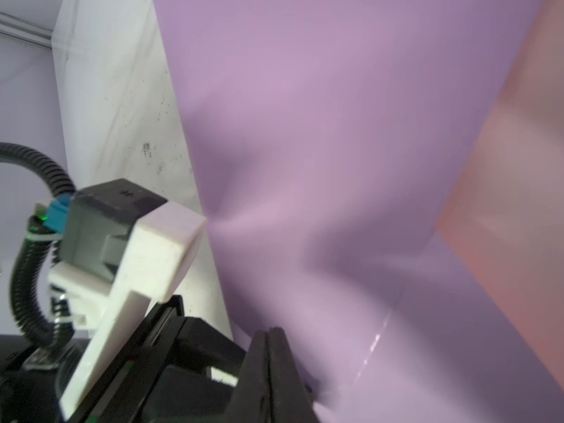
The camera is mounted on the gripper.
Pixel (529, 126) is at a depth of 0.072 metres.
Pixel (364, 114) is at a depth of 0.089 metres.
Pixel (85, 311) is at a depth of 0.101 metres.
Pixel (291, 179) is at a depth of 0.111 metres.
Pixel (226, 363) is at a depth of 0.127 metres.
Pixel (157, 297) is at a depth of 0.086 metres.
